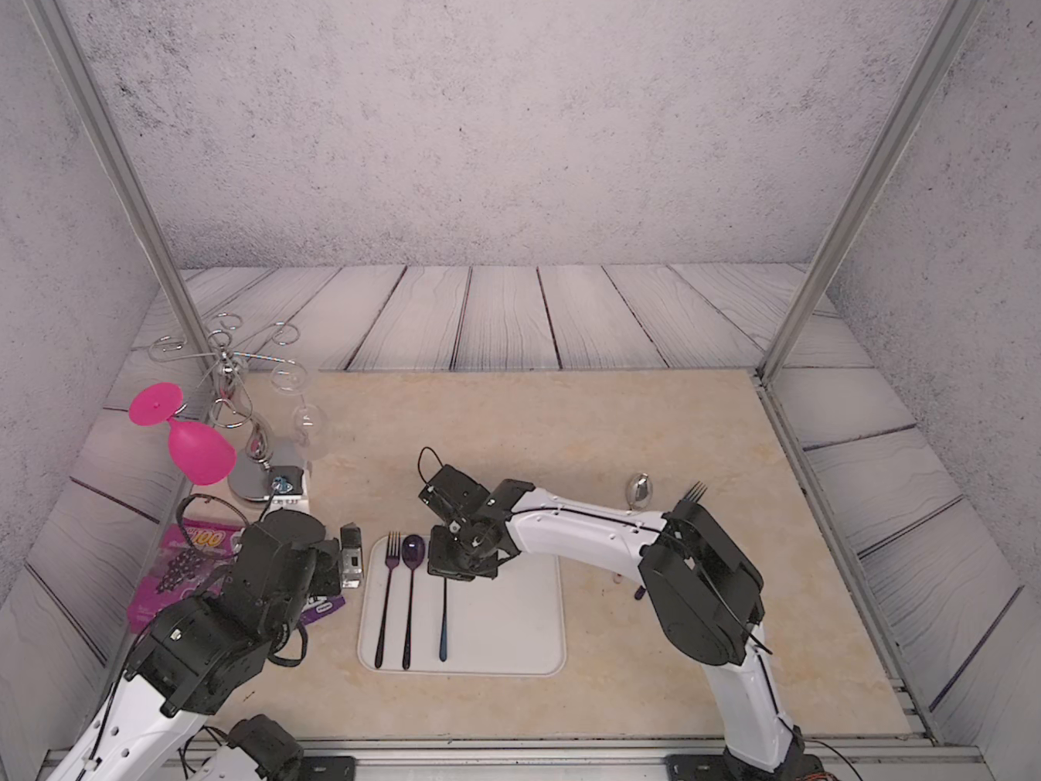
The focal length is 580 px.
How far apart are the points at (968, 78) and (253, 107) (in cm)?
99.1
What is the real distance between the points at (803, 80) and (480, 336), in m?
0.663
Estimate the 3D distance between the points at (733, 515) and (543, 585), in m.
0.376
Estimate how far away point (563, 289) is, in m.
1.117
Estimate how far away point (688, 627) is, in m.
0.524
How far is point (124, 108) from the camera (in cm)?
86.9
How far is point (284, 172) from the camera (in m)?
0.944
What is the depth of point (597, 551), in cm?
58.3
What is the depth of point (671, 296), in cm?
113.4
